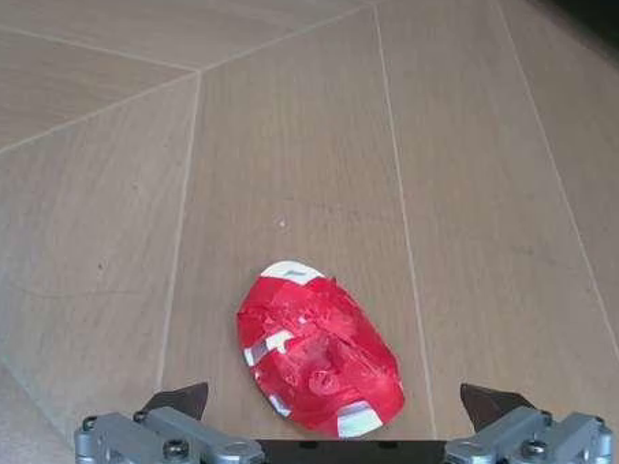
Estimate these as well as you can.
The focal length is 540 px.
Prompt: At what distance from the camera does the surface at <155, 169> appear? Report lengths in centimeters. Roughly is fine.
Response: about 32 cm

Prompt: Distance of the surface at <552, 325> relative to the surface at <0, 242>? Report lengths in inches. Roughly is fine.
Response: about 13 in

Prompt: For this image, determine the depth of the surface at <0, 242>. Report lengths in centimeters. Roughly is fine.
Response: about 27 cm

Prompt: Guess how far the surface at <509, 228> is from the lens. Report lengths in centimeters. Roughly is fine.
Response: about 38 cm

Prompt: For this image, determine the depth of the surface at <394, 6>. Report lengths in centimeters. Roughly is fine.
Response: about 50 cm

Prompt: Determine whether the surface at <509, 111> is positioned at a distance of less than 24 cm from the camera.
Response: no

